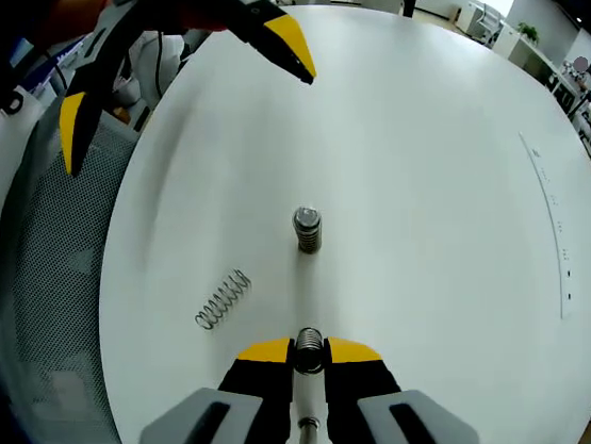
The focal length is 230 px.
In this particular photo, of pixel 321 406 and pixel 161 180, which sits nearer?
pixel 321 406

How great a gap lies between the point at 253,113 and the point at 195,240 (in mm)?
145

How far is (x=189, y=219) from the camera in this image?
184mm

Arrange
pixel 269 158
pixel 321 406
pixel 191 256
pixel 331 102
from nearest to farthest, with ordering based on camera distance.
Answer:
1. pixel 321 406
2. pixel 191 256
3. pixel 269 158
4. pixel 331 102

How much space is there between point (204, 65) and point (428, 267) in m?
0.409

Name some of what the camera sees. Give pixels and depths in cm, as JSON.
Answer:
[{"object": "spring-fitted pin", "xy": [307, 351], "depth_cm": 9.7}]

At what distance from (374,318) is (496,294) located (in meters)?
0.129

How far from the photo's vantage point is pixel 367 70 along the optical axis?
0.243 meters

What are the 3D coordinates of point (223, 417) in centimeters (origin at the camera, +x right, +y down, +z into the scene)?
(-2.2, 5.4, 4.2)

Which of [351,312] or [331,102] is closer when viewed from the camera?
[351,312]

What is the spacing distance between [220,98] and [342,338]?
0.284 m

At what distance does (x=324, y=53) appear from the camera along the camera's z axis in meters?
0.263

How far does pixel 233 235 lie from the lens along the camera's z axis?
0.175 m

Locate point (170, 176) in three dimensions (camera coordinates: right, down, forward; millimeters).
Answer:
(-128, -48, 203)

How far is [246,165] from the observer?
197 millimetres

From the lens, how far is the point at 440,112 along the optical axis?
212 millimetres

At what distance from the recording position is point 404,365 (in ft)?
0.425

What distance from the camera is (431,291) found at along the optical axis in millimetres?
147
